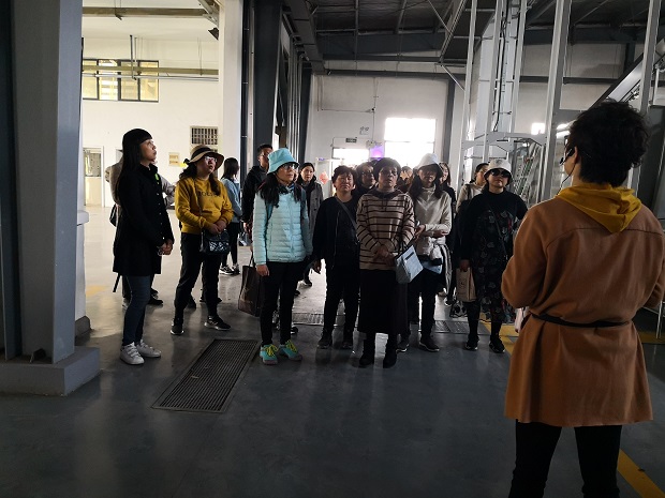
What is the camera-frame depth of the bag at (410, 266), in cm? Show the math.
Edges: (409, 246), (408, 283)
Actual size across the line of sight ≈ 26.9 cm
Apparent size = √((409 - 408)² + (283 - 246)²) = 37 px
Focal length ≈ 520 px
Distance = focal length × actual size / apparent size = 520 × 26.9 / 37 = 378.1 cm
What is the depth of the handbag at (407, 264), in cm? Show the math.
Edges: (409, 246), (409, 282)
Actual size across the line of sight ≈ 27.3 cm
Apparent size = 282 - 246 = 36 px
Distance = focal length × actual size / apparent size = 520 × 27.3 / 36 = 394.3 cm
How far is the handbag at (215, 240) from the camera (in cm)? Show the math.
Edges: (201, 242), (229, 242)
Actual size across the line of sight ≈ 24.5 cm
Apparent size = 229 - 201 = 28 px
Distance = focal length × actual size / apparent size = 520 × 24.5 / 28 = 455.0 cm
